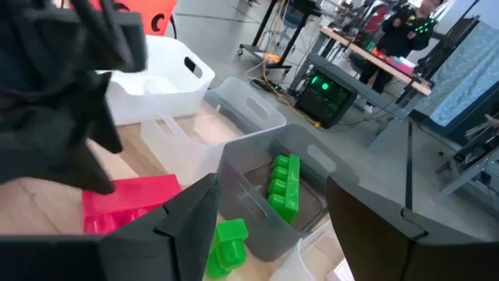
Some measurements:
If the end effector travels 20 centimetres straight along where it's pointed, does it stop short of the grey bin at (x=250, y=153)? Return a boolean.
Answer:
true
How would you describe where the green plastic brick at (x=283, y=199) is, relative to the fingers, on all three gripper axes?
Answer:
right 3.5 centimetres, then down 14.1 centimetres, then forward 20.2 centimetres
